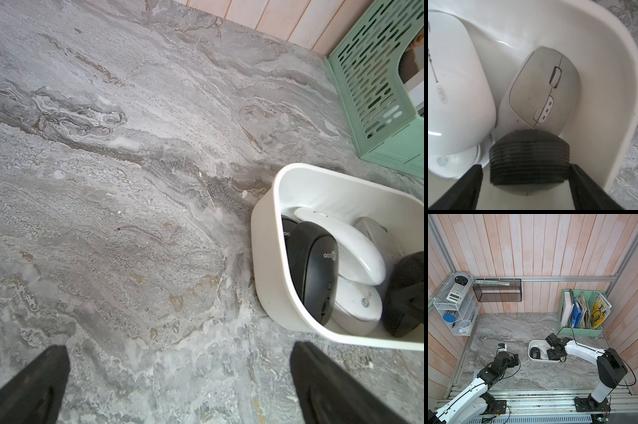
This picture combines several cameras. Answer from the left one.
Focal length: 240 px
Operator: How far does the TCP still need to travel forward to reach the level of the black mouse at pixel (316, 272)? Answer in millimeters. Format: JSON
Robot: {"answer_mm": 104}
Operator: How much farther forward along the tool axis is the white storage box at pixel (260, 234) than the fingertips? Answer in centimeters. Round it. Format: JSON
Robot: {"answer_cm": 14}
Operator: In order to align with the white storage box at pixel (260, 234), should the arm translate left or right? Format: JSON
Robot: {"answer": "right"}
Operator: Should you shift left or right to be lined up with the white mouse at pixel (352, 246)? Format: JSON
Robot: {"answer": "right"}
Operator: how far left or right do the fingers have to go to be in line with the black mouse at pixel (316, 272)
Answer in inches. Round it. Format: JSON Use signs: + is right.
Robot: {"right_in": 5}
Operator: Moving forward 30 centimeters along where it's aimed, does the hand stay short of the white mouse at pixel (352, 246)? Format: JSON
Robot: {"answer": false}
